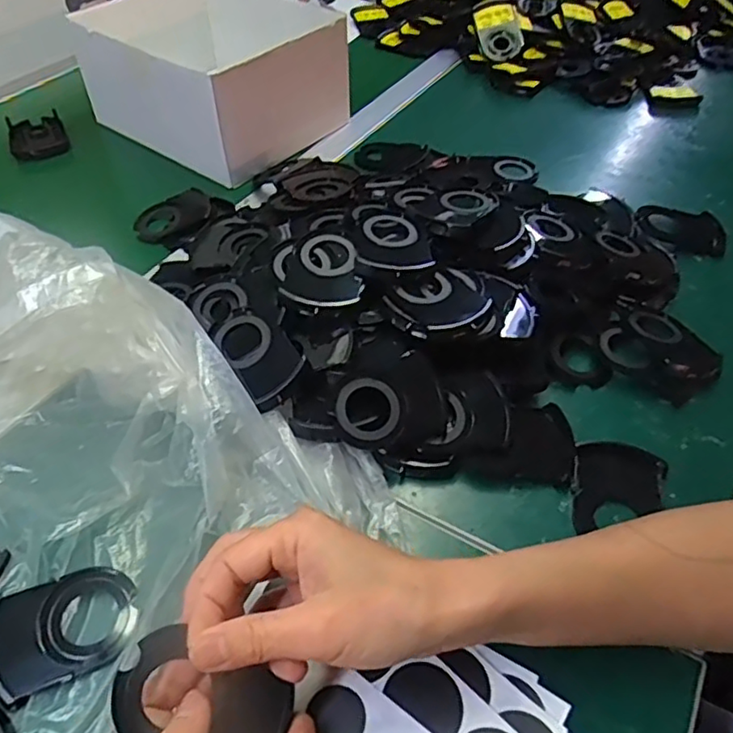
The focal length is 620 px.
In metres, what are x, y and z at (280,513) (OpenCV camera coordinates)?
(-0.053, 0.091, 0.386)

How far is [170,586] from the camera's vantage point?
13.57 inches

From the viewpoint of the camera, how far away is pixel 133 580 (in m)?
0.361

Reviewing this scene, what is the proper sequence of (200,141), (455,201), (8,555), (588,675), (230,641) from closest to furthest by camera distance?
(230,641) < (588,675) < (8,555) < (455,201) < (200,141)

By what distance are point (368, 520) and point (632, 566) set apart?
14.9 cm

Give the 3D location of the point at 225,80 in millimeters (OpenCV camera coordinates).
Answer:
(-129, -263, 570)

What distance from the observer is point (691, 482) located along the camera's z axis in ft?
1.326

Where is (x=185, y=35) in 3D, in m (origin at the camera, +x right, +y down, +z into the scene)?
(-0.225, -0.412, 0.770)

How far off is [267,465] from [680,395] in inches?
11.76

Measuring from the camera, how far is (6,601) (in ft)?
1.120

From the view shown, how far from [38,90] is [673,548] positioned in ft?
2.548

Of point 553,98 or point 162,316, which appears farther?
point 553,98

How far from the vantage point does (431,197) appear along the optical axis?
0.513 metres

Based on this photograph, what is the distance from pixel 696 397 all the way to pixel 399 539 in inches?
9.68

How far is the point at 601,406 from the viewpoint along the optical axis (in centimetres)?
44.9

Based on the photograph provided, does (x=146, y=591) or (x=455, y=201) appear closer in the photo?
(x=146, y=591)

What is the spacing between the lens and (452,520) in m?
0.393

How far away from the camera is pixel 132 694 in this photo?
27.1 cm

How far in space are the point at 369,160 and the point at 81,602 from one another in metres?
0.508

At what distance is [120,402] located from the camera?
440 mm

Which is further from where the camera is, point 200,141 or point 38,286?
point 200,141

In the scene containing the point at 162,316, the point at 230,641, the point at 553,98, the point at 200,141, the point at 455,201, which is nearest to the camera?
the point at 230,641

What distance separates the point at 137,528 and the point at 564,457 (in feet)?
0.904
